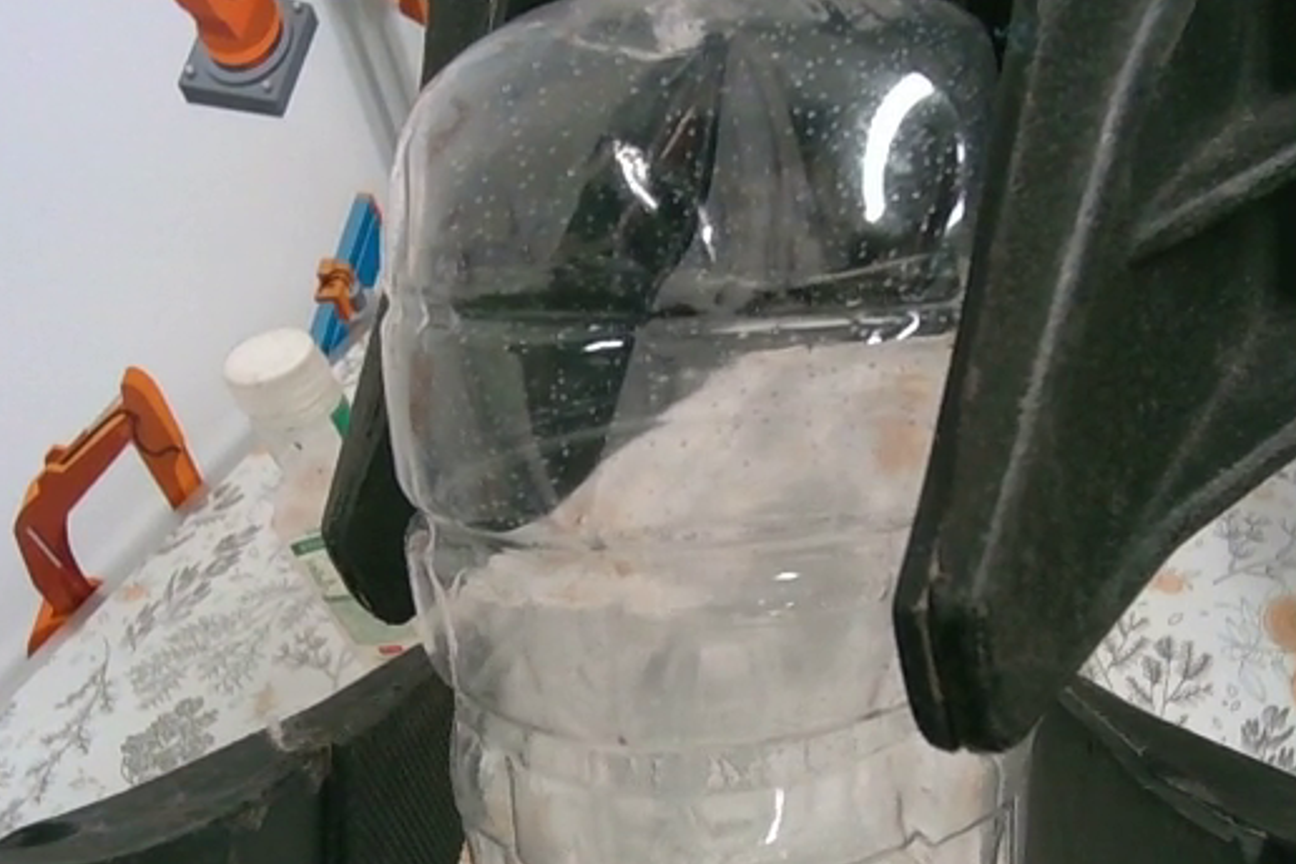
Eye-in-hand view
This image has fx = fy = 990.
Query: Which way would a fan aimed from the white cap at [282, 375] at the bottle at [676, 222] push the air, right or left as seen by the camera?
Result: right
Query: If both were the same real size, which would look smaller in the photo: the bottle at [676, 222] or the white cap at [282, 375]?
Result: the white cap
Query: Which way, right or left, would the bottle at [676, 222] travel in the picture if someone kicked it straight away from the white cap at [282, 375]?
Result: right
